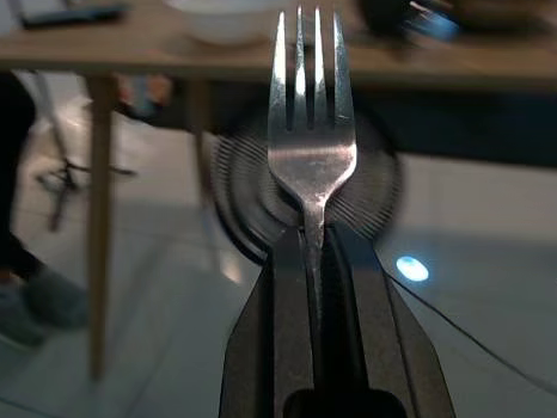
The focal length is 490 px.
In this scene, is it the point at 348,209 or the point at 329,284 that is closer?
the point at 329,284

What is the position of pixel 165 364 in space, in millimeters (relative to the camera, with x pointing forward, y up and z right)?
(1030, -326, -237)

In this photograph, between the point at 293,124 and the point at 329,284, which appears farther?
the point at 293,124

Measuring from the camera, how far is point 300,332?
0.241 ft

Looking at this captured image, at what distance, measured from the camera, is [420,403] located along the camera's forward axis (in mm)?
68

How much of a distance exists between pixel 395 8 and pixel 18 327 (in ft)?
3.165

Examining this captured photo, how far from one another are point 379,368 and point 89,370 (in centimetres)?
106.2

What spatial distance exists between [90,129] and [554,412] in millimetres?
948

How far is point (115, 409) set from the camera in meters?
0.953

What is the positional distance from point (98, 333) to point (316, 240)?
0.931m

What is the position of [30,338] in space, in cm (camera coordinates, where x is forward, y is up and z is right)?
(104.4, -28.0, -53.7)

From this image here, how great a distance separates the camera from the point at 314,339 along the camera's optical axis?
0.084 meters

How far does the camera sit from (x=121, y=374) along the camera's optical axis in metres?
1.016

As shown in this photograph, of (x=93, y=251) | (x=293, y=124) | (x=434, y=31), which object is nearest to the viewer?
(x=293, y=124)

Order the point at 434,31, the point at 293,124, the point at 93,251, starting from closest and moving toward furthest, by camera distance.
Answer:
the point at 293,124 < the point at 434,31 < the point at 93,251

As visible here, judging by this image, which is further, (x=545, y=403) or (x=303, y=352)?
(x=545, y=403)

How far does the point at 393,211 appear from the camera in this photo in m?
0.751

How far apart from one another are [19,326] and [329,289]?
1119 millimetres

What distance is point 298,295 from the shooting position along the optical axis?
0.262ft

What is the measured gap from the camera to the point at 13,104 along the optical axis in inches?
36.88

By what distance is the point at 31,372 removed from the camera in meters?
1.018

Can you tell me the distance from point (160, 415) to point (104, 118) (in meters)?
0.570

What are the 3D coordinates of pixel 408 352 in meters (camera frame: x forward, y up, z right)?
(0.073, -0.021, 0.019)
